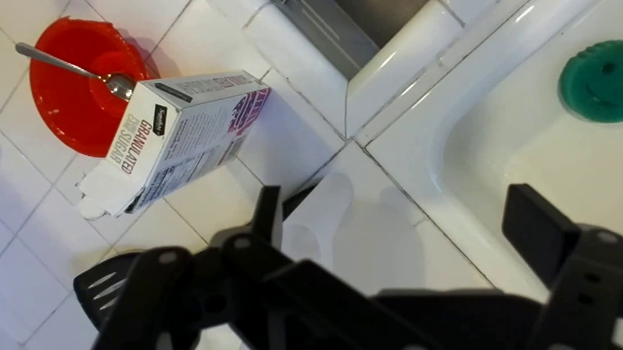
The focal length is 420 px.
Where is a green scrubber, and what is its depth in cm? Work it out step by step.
Pixel: (611, 74)
Edge pixels: (609, 41), (609, 122)
Span in the image = 122 - 41 = 81 px
True span: about 9.9 cm
Depth = focal length * true span / span in the image = 420 * 9.9 / 81 = 51.3 cm
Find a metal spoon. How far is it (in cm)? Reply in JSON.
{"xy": [119, 82], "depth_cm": 46.8}
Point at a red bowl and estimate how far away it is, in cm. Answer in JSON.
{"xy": [81, 110], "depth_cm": 48.8}
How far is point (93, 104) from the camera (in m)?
0.495
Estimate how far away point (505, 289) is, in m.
0.428
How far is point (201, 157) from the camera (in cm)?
36.8
